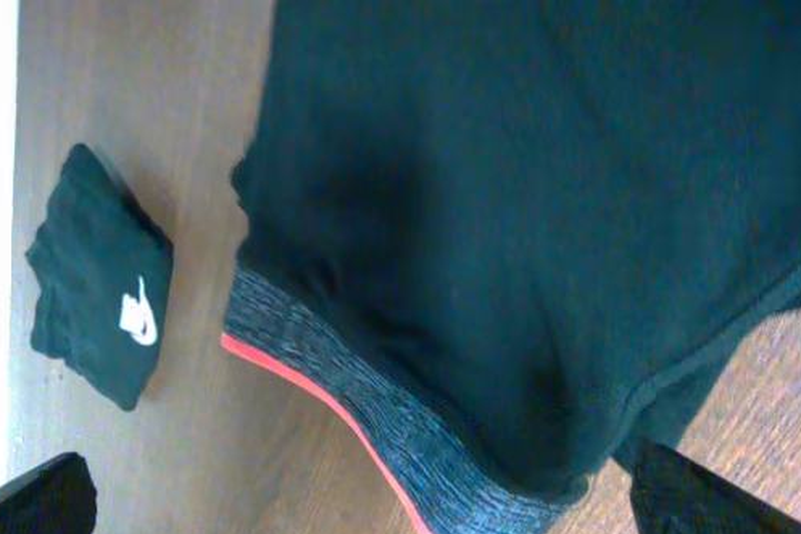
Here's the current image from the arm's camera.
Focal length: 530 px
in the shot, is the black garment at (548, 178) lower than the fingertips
No
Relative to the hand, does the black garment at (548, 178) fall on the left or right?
Right
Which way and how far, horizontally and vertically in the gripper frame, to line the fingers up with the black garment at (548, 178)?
Right: 0.065m, up: 0.034m
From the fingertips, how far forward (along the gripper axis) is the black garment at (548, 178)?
0.093m
